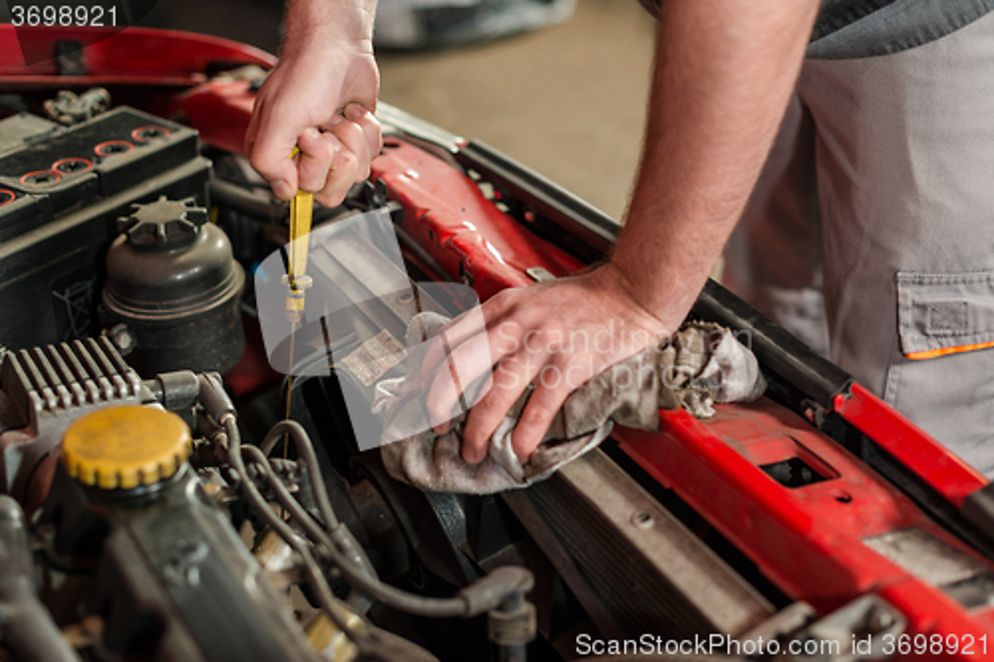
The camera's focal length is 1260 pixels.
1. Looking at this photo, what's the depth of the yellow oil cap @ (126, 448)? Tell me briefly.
71.0 cm, roughly.
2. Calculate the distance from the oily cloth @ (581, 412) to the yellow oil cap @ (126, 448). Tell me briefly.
Approximately 29.5 cm.
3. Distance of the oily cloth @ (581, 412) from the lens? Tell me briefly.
About 83.8 cm from the camera.
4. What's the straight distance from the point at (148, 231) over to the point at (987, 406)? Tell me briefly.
Roughly 72.9 cm in a straight line.
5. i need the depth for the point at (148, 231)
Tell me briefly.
100.1 cm, roughly.
